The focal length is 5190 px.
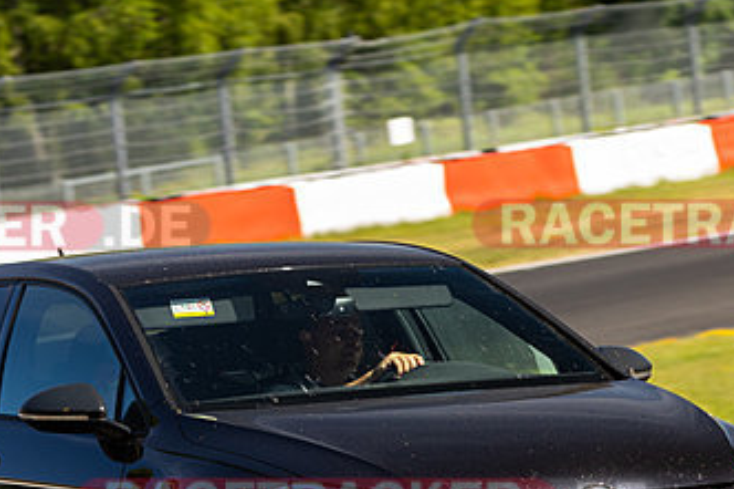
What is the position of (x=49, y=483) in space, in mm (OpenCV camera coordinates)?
(-976, 735, 15978)

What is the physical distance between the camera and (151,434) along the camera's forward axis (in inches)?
602

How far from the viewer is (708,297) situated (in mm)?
43503

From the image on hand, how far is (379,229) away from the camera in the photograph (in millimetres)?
56346

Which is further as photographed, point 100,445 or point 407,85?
point 407,85

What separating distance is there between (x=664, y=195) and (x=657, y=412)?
4299 centimetres

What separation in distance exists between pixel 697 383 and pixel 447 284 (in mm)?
16185

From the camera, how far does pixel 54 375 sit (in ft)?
54.5

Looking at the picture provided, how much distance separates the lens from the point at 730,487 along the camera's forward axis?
14701 mm

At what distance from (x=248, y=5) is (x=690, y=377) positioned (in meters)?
43.8

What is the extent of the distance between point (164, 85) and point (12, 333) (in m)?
40.4

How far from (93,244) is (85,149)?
7.14ft

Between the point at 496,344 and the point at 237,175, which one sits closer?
the point at 496,344

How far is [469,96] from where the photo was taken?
60.2m

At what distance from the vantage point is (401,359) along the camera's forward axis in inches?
645

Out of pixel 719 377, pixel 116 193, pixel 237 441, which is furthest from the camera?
pixel 116 193

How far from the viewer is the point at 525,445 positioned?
1443cm

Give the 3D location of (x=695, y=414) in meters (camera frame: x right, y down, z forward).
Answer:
(0.97, 0.50, 15.40)

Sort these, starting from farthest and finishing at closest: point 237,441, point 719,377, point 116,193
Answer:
point 116,193, point 719,377, point 237,441

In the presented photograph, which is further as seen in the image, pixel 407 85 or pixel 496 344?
pixel 407 85

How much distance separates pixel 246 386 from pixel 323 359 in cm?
47

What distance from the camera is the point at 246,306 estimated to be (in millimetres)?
16342

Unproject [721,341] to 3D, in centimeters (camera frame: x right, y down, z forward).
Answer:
(256, 70, 3741)
